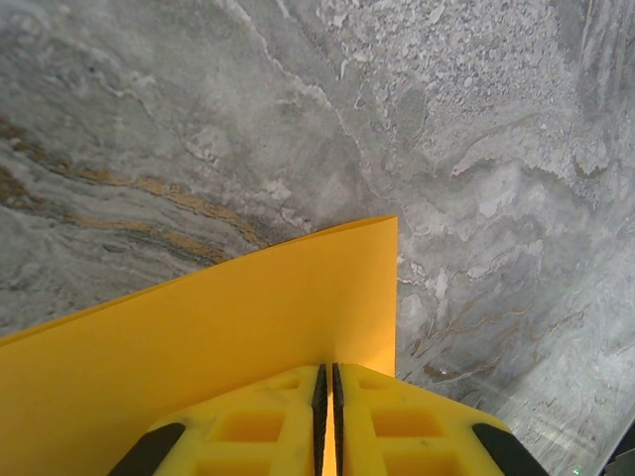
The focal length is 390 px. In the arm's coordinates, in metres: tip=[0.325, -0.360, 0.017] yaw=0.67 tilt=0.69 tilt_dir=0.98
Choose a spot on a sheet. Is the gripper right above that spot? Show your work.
Sheet: at (228, 327)
Spot straight below the gripper: (321, 380)
Error right in the image: about -0.024 m
Error up in the image: about 0.021 m
Image right, in the arm's axes = (cos(yaw), sin(yaw)) = (cos(0.67), sin(0.67)) = (0.784, 0.621)
Image up, in the arm's axes = (-sin(yaw), cos(yaw)) = (-0.621, 0.784)
Move = error right * image right + error up * image up = -0.024 * (0.784, 0.621) + 0.021 * (-0.621, 0.784) = (-0.032, 0.002) m
Target = tip + move = (0.325, -0.360) + (-0.032, 0.002) = (0.293, -0.358) m
Length of the move = sqrt((-0.032)^2 + 0.002^2) = 0.032 m
Lined up (within 0.02 m)? 0.032 >= 0.02, so no
